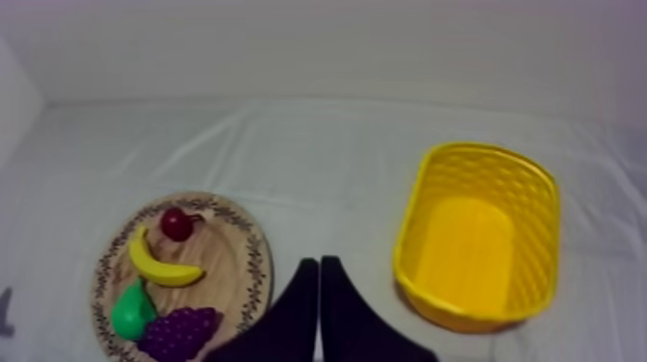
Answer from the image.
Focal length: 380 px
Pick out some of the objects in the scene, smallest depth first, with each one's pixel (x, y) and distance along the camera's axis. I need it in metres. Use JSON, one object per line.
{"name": "purple toy grapes", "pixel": [178, 336], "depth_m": 0.402}
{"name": "green toy pear", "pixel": [133, 310], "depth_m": 0.425}
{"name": "yellow plastic basket", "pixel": [477, 248], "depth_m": 0.468}
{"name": "yellow toy banana", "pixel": [152, 270], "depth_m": 0.470}
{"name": "round wooden plate", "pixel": [233, 251], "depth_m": 0.505}
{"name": "red toy cherry", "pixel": [177, 225], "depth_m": 0.512}

